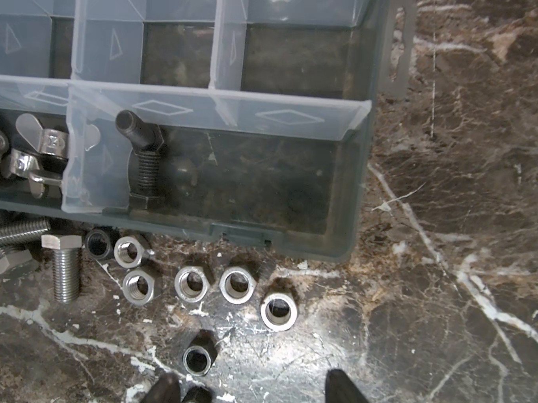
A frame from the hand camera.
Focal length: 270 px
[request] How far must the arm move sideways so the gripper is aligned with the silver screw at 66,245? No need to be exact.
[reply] Left: 13 cm.
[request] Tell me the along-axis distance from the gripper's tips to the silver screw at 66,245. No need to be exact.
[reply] 10 cm.
